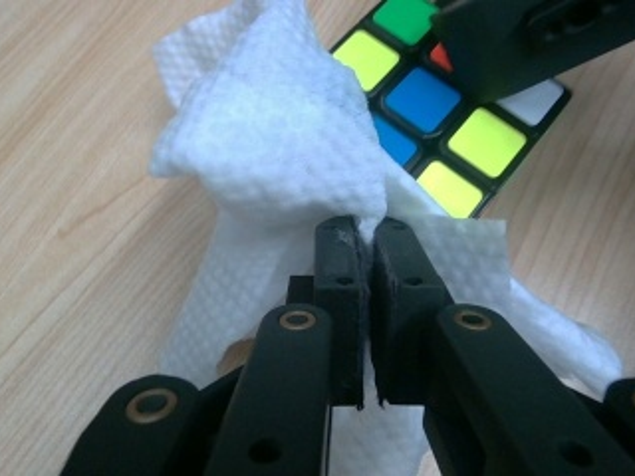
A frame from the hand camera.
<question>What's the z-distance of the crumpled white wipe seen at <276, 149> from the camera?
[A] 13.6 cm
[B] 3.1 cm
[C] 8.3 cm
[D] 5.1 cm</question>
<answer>C</answer>
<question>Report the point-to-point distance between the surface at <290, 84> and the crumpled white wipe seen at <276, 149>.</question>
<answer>1.4 cm.</answer>
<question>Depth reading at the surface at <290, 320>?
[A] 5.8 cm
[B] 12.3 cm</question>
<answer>A</answer>
